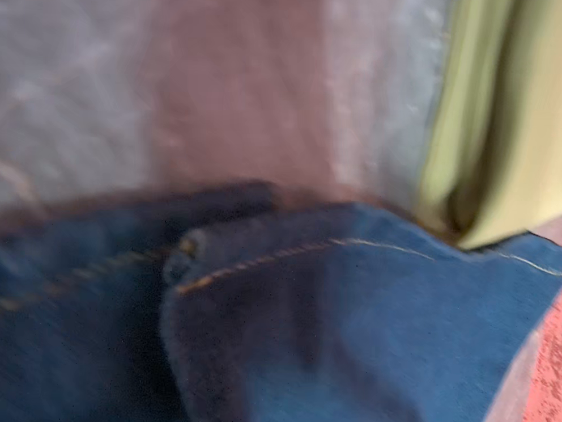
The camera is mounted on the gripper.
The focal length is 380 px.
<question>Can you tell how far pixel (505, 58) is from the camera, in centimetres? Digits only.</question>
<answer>13.4</answer>
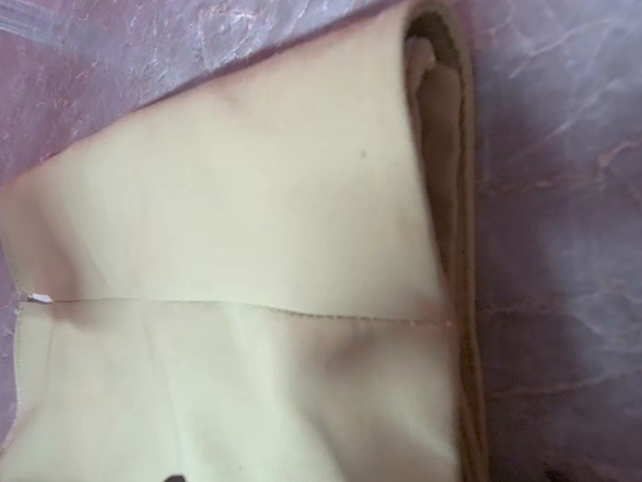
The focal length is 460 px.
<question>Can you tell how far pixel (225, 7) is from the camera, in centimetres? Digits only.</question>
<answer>20.2</answer>
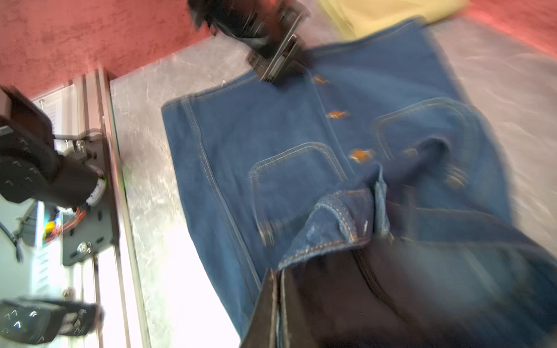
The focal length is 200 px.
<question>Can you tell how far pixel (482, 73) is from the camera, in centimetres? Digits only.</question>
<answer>32.1</answer>
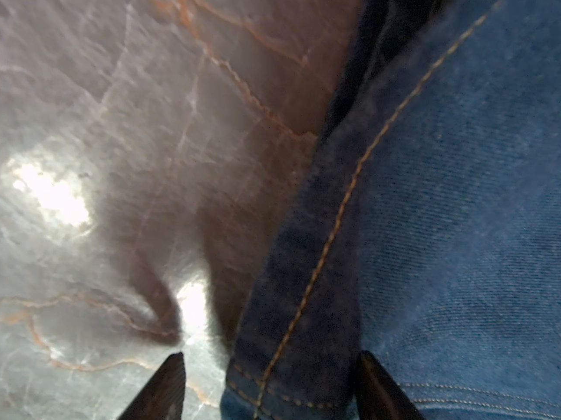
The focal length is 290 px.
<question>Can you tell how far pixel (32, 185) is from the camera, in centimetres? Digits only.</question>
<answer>7.2</answer>
